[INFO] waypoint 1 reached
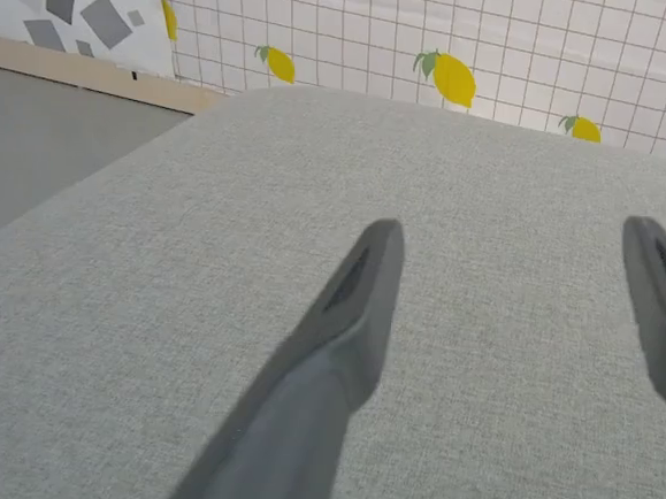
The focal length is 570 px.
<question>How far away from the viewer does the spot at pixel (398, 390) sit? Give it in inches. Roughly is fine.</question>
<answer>Measured from the camera, the spot at pixel (398, 390) is 10 inches away.</answer>
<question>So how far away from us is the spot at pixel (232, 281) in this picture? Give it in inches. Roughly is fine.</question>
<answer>In camera coordinates, the spot at pixel (232, 281) has a depth of 12 inches.</answer>
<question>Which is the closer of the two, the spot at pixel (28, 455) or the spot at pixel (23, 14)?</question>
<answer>Between the spot at pixel (28, 455) and the spot at pixel (23, 14), the one more in the foreground is the spot at pixel (28, 455).</answer>
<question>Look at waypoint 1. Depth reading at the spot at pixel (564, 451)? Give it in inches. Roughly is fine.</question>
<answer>Relative to the camera, the spot at pixel (564, 451) sits at a depth of 9 inches.</answer>
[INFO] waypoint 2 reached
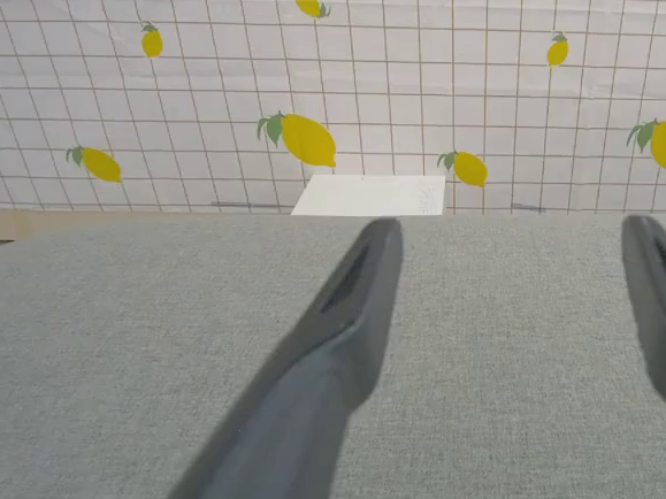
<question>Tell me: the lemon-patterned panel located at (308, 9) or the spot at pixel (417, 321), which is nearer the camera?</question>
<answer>In the depth comparison of the lemon-patterned panel located at (308, 9) and the spot at pixel (417, 321), the closer one is the spot at pixel (417, 321).</answer>
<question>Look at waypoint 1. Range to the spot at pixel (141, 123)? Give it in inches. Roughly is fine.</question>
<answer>The camera's distance to the spot at pixel (141, 123) comes out to 52 inches.</answer>
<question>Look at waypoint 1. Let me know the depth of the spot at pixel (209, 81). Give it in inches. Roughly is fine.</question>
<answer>The spot at pixel (209, 81) lies at roughly 49 inches from the camera.</answer>
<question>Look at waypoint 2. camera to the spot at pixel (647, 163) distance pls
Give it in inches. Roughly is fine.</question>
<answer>By my estimate, the spot at pixel (647, 163) is 33 inches from the camera.</answer>
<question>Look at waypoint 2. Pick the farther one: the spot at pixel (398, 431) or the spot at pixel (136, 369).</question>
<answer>From the camera's viewpoint, the farther of the spot at pixel (398, 431) and the spot at pixel (136, 369) is the spot at pixel (136, 369).</answer>
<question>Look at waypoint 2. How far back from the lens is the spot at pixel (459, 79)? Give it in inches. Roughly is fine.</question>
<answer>The camera depth at the spot at pixel (459, 79) is 33 inches.</answer>
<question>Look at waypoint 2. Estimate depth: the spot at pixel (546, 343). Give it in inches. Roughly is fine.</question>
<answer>The spot at pixel (546, 343) appears at a camera distance of 11 inches.</answer>
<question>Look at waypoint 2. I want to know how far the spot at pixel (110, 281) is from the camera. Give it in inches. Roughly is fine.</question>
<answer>The depth of the spot at pixel (110, 281) is 16 inches.</answer>
